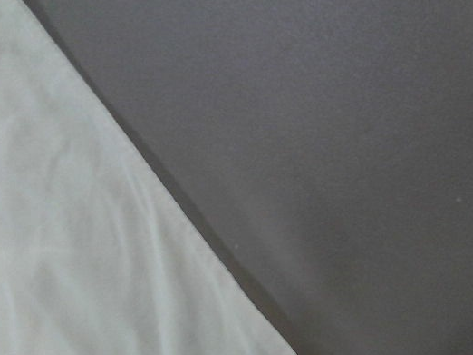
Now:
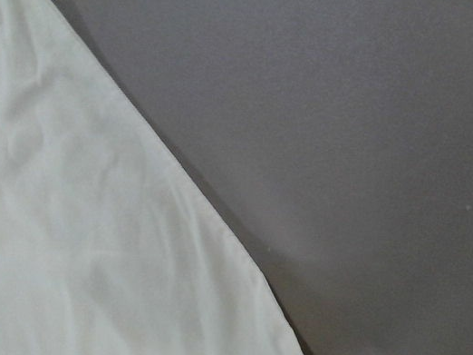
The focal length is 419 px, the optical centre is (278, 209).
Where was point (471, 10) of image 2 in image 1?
out of view
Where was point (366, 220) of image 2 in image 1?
[345, 213]
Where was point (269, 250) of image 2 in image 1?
[236, 247]
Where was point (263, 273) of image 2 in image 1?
[232, 274]
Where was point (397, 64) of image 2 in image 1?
[380, 39]
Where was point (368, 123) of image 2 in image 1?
[348, 104]
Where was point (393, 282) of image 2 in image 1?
[375, 284]
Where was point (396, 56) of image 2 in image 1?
[379, 29]
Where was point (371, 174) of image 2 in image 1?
[351, 162]
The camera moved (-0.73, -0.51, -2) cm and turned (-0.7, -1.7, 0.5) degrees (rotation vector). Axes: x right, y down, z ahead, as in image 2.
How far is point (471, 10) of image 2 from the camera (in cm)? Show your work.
Match in image 1: out of view, so can't triangulate
Depth by eye: about 15.8 cm
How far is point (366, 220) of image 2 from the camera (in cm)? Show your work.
Match in image 1: (345, 213)
Lens distortion: small
Corrected for the turn = (345, 213) rotated by (0.7, 1.7, -0.5) degrees = (358, 207)
Parallax in y = 207 - 220 = -13 px
Pixels from centre = 207 - 209 = -2 px
Depth = (focal length * move down - pixels from centre * move ahead) / parallax = (419 * (-0.51) - (-2) * (-2)) / (-13) = (-213.69 - 4) / (-13) = -217.69 / (-13) = 16.7 cm
